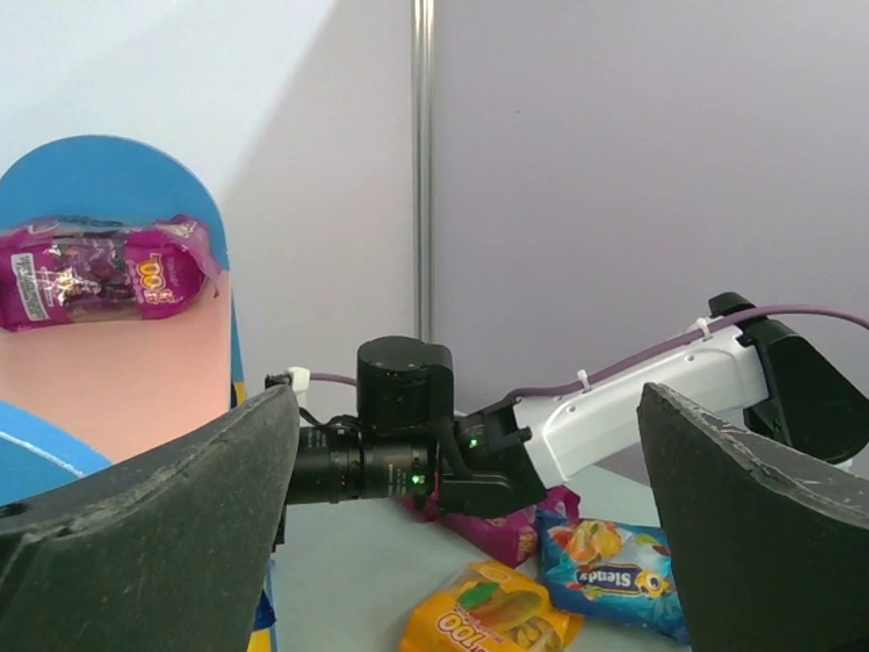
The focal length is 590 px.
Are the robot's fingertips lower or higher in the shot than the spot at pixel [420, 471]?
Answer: higher
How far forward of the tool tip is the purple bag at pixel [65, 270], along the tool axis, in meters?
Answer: about 0.233m
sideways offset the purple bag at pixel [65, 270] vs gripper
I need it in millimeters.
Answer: left 307mm
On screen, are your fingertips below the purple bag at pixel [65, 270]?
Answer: yes
